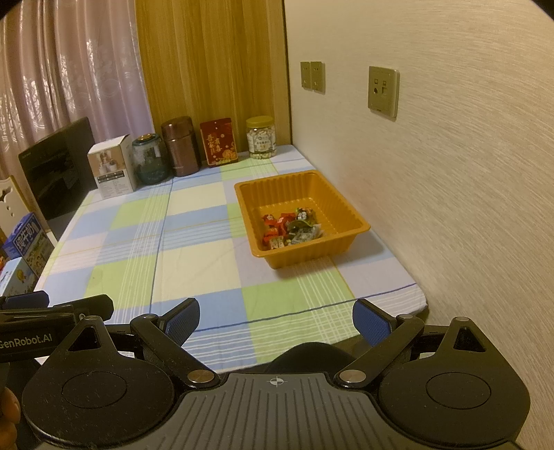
Does the orange plastic tray at (277, 194) measure less than 10 cm from side to side?
No
What's the depth to the orange plastic tray at (277, 194)? Reply in plain English.
63.1 cm, roughly.
